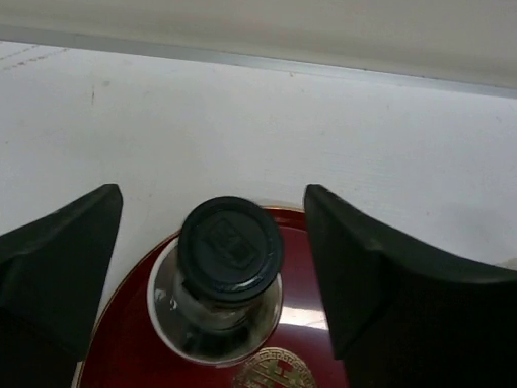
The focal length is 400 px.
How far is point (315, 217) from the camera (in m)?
0.133
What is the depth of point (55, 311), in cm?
9.4
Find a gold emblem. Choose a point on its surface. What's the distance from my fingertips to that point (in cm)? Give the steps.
Where the fingertips would meet: pixel (210, 194), depth ≈ 14.9 cm
Gold emblem: pixel (275, 368), depth ≈ 32.1 cm
Forward = object depth - fingertip depth = 32.1 - 14.9 = 17.2 cm
Right of the fingertips ≈ 4.7 cm
Down from the fingertips ≈ 16.1 cm
Distance = sqrt(forward^2 + right^2 + down^2) = sqrt(17.2^2 + 4.7^2 + 16.1^2) = 24.0 cm
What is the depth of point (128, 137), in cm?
41.3
